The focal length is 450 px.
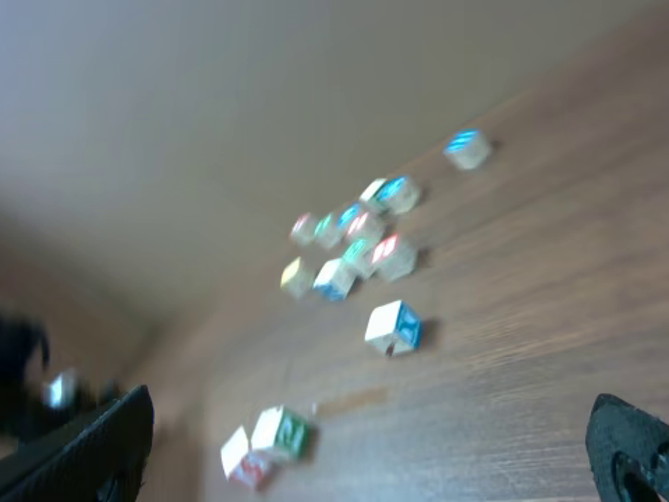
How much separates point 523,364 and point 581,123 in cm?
24.8

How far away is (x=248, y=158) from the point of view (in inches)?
28.33

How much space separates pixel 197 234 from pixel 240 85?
326 mm

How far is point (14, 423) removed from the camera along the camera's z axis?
50.0 centimetres

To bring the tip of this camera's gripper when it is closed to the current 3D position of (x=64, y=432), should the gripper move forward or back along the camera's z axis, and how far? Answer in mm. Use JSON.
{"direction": "back", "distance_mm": 19}

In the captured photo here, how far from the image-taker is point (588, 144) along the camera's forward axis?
365 millimetres

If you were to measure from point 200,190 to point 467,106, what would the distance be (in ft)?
1.522

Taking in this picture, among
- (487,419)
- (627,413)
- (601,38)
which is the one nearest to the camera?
(627,413)

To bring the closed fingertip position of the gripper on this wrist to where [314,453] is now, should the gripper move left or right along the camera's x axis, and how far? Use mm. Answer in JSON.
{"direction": "left", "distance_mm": 23}

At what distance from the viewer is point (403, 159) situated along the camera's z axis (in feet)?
2.136

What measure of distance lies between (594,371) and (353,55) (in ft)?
1.560

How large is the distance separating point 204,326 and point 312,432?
476mm

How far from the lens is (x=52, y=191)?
0.891 metres

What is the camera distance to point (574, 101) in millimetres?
425

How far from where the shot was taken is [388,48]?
554mm

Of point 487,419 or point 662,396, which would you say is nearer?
point 662,396

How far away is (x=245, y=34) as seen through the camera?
1.940 feet

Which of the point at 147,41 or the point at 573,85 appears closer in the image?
the point at 573,85

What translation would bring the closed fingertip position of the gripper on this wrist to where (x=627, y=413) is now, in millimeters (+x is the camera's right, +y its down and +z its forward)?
(46, -5, -17)

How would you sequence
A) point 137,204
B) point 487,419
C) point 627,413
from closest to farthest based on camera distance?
point 627,413
point 487,419
point 137,204

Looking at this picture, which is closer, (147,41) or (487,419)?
(487,419)

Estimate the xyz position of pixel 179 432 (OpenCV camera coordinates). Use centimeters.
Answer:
(-19.1, 22.6, 57.5)

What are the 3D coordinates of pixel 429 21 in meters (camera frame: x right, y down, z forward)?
(0.112, -0.269, 0.520)

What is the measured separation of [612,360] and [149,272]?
0.924 meters

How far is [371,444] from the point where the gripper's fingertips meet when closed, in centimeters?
24.8

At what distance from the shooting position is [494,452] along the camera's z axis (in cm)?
24.5

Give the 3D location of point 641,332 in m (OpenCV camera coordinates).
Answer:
(0.163, 0.043, 0.226)
